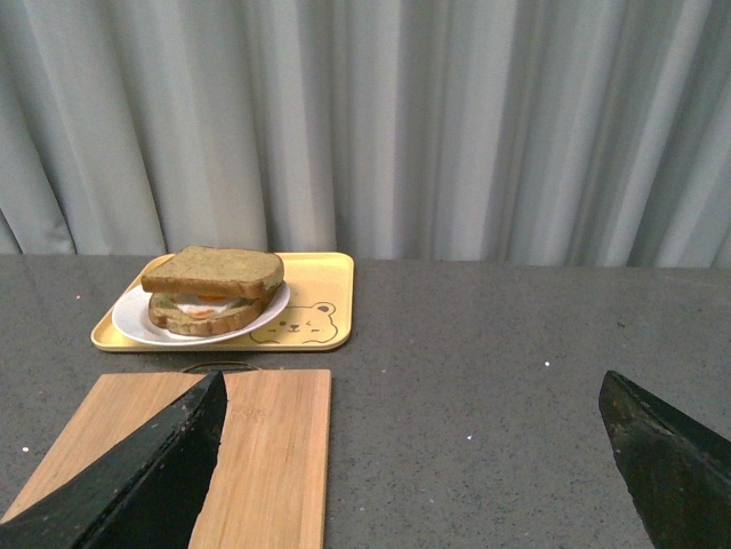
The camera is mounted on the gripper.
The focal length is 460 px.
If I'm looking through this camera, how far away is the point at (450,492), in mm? Around 374mm
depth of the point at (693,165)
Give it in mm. Around 638mm
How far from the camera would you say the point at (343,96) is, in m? Around 0.640m
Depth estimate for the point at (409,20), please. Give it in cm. Around 57.5cm
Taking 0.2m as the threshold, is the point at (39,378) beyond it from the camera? Yes
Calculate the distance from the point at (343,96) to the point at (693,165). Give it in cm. Around 50.6cm
